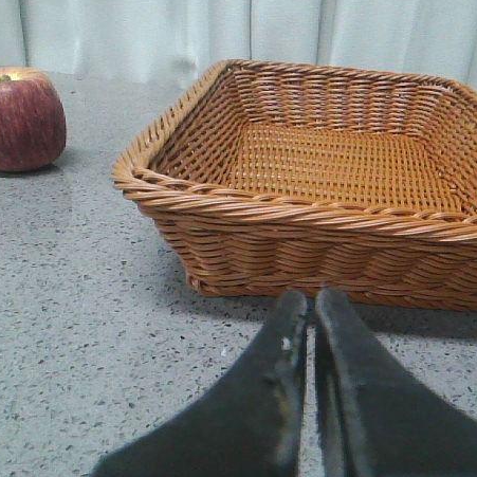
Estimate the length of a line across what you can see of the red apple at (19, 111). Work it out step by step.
Actual size ≈ 7.4 cm
Edges: (19, 67), (19, 171)
Apparent size = 171 - 67 = 104 px
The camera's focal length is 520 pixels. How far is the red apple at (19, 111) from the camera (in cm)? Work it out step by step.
Depth = focal length · actual size / apparent size = 520 · 7.4 / 104 = 37.0 cm
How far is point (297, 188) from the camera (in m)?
0.371
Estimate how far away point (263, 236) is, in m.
0.224
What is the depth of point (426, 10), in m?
0.589
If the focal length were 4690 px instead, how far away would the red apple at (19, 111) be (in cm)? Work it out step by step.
Depth = focal length · actual size / apparent size = 4690 · 7.4 / 104 = 333.7 cm
